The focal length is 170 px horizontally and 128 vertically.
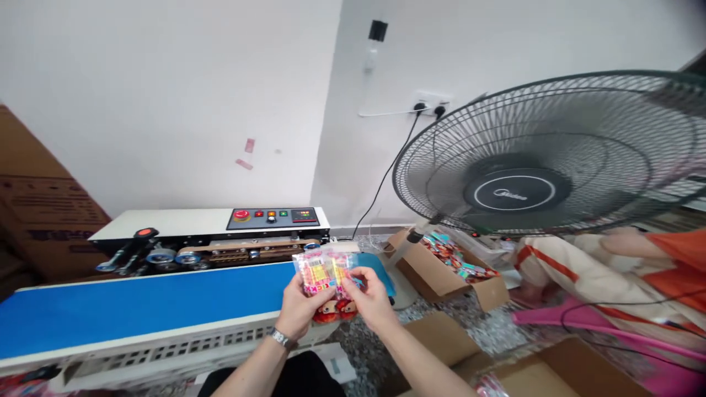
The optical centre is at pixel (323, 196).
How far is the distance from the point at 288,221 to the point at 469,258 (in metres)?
0.980

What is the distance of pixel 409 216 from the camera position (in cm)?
106.8

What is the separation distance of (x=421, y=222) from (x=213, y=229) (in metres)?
0.670

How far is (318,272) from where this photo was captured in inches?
13.13

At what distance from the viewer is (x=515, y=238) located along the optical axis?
932mm

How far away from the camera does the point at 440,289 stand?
69.7 centimetres

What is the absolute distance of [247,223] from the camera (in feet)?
1.593

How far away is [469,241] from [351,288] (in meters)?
1.009

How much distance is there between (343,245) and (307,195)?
0.834 feet

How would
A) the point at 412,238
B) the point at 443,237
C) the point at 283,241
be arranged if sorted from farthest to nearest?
the point at 443,237
the point at 412,238
the point at 283,241

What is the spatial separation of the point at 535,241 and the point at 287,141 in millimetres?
1219

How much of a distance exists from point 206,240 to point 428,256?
2.635 ft

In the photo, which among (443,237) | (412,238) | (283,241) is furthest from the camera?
(443,237)

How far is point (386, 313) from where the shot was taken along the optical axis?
283 mm

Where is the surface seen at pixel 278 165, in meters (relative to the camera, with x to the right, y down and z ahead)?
(-0.134, -0.124, 0.518)

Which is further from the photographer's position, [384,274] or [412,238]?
[412,238]

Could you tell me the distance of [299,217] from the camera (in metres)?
0.534

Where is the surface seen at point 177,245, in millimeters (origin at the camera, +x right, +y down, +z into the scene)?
(-365, 162, 434)

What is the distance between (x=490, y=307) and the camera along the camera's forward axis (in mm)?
714

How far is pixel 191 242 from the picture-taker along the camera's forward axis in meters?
0.443

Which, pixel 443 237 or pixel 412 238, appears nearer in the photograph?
pixel 412 238

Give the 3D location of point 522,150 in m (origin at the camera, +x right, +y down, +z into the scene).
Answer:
(0.377, -0.118, 0.329)
